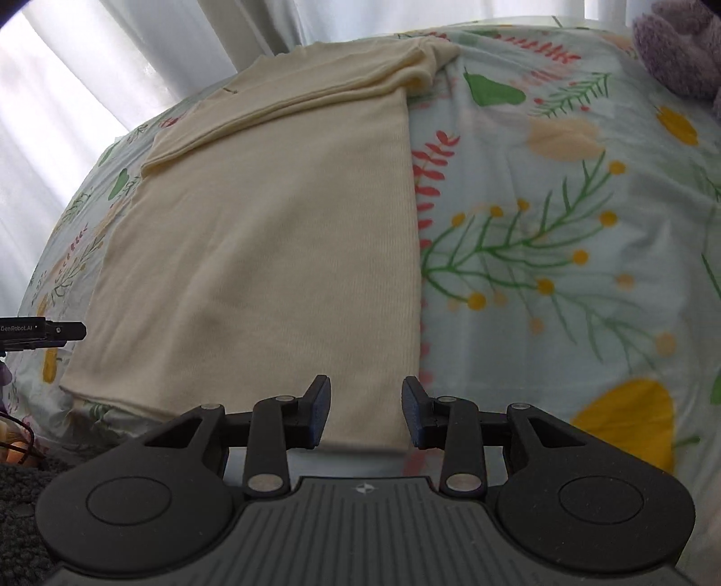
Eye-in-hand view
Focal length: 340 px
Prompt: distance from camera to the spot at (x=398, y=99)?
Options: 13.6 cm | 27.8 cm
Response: 27.8 cm

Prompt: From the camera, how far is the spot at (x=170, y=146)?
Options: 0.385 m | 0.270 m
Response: 0.385 m

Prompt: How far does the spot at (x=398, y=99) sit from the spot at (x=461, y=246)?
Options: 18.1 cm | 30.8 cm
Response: 18.1 cm

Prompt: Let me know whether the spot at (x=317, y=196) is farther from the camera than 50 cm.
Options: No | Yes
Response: No

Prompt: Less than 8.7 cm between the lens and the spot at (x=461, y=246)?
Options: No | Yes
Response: No

